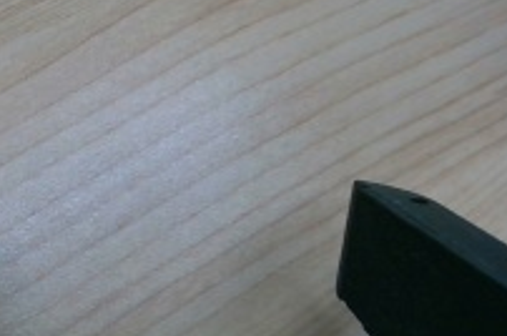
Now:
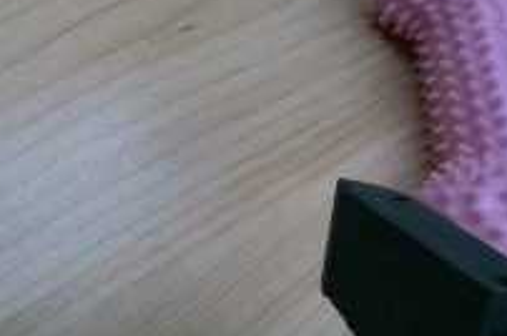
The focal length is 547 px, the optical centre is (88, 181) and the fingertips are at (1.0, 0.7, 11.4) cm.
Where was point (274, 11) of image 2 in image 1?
out of view
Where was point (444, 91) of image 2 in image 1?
out of view
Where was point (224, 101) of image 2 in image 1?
[384, 51]
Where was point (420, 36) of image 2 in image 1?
out of view
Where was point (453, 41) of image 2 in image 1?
out of view
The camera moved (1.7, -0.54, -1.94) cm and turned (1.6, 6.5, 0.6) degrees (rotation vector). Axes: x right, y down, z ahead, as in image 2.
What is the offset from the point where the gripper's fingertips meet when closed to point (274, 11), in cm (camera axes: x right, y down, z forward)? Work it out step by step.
Match in image 1: out of view, so can't triangulate
Estimated depth ≈ 18.4 cm
Right of the camera = (x - centre x) × depth / focal length = (274 - 88) × 18.4 / 547 = 6.3 cm
Down from the camera = (y - centre y) × depth / focal length = (11 - 181) × 18.4 / 547 = -5.7 cm
Offset = (right, down, depth) - fingertips = (6.3, -5.7, 18.4) - (1.0, 0.7, 11.4) = (5.3, -6.4, 7.0) cm
Is that point where the fingertips would close? no
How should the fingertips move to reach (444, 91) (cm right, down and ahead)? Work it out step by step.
Match in image 1: out of view, so can't triangulate
Estimated depth ≈ 15.2 cm
Right of the camera = (x - centre x) × depth / focal length = (444 - 88) × 15.2 / 547 = 9.9 cm
Down from the camera = (y - centre y) × depth / focal length = (91 - 181) × 15.2 / 547 = -2.5 cm
Offset = (right, down, depth) - fingertips = (9.9, -2.5, 15.2) - (1.0, 0.7, 11.4) = (8.9, -3.2, 3.8) cm
Is that point where the fingertips would close? no
